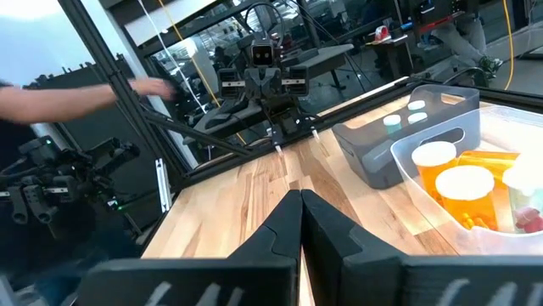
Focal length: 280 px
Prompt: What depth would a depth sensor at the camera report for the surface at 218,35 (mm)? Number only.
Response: 3379

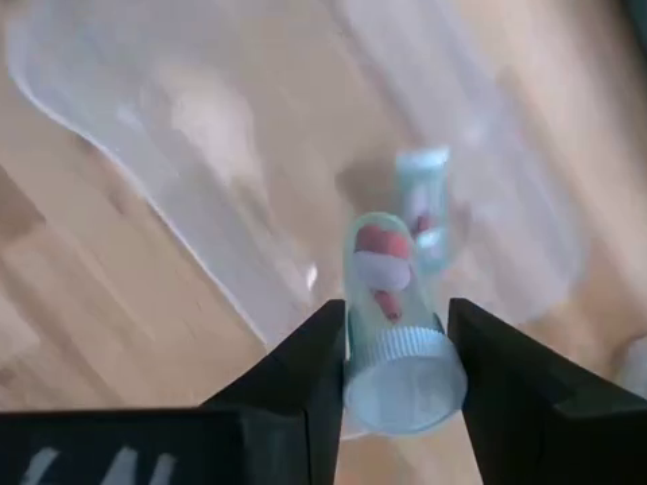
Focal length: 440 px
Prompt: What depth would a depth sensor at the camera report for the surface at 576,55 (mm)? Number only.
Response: 225

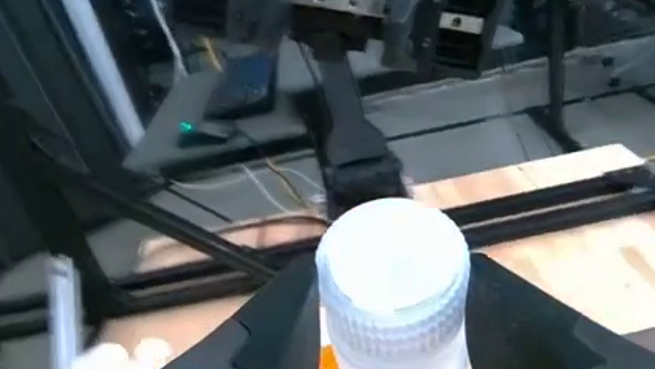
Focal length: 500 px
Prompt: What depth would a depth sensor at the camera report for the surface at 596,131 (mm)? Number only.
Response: 2418

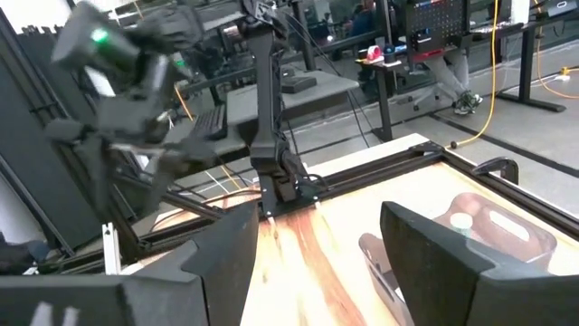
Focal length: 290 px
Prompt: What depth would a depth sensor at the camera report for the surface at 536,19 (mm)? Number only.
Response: 2188

